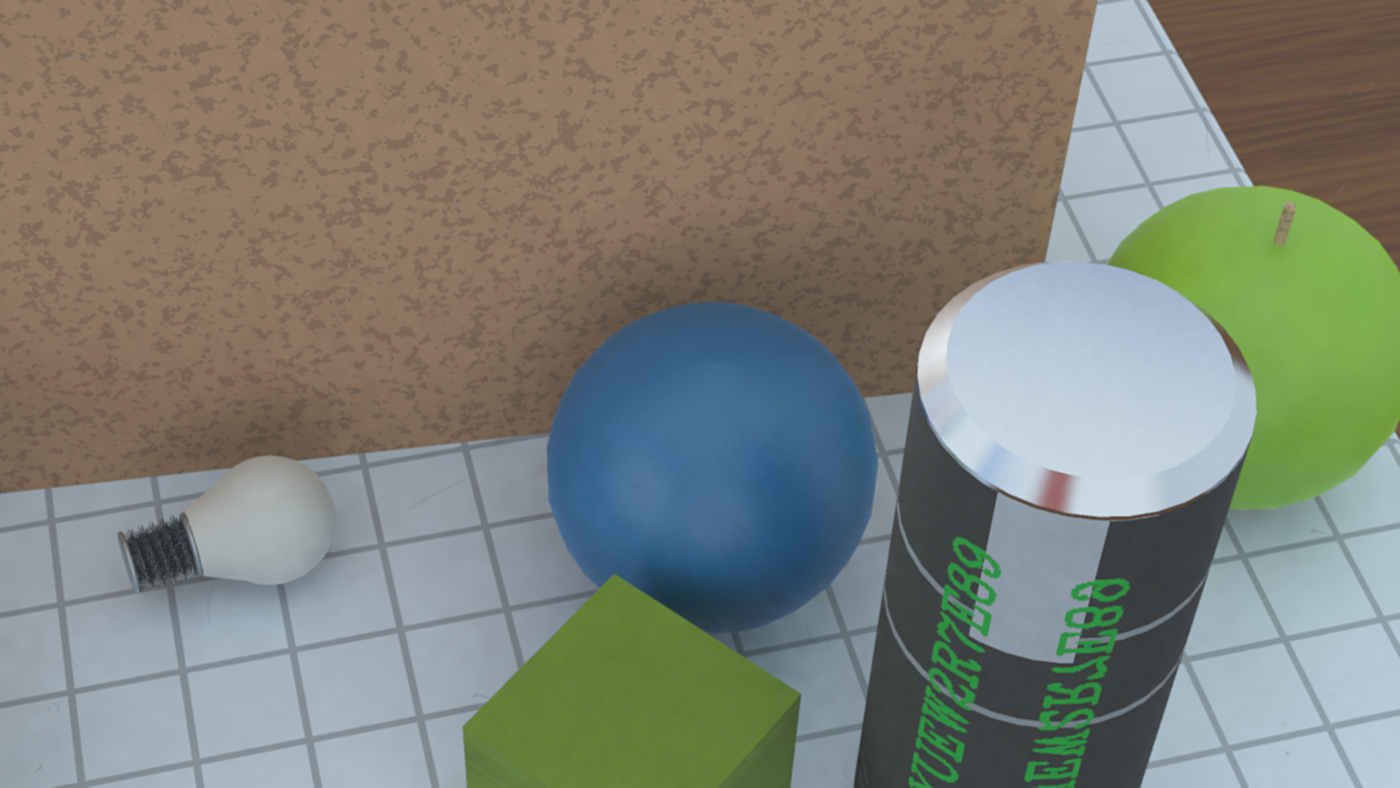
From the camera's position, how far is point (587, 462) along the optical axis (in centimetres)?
47.3

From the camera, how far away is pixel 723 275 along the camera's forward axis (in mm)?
516

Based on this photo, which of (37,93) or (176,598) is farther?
(176,598)

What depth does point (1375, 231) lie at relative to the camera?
5.840ft

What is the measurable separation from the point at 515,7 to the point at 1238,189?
16.4cm

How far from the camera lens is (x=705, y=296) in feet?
1.705

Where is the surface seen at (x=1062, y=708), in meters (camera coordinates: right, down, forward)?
(0.060, 0.052, 0.407)

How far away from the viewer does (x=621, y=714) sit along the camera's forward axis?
445 millimetres

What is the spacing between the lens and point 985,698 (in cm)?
40.9

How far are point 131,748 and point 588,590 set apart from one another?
0.322ft

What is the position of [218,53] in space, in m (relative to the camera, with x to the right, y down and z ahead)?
(-0.087, -0.062, 0.447)

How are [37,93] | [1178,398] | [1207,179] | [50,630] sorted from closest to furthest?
[1178,398] → [37,93] → [50,630] → [1207,179]

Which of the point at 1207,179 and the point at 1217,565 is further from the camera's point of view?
the point at 1207,179

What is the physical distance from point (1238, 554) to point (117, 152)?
0.813 feet

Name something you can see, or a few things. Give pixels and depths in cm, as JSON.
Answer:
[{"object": "bulb", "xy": [240, 529], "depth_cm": 49.6}, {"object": "can", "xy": [1051, 530], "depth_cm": 37.2}]

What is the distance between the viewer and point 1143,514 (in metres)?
0.369

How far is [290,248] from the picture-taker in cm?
48.8

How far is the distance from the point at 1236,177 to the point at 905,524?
0.776 ft
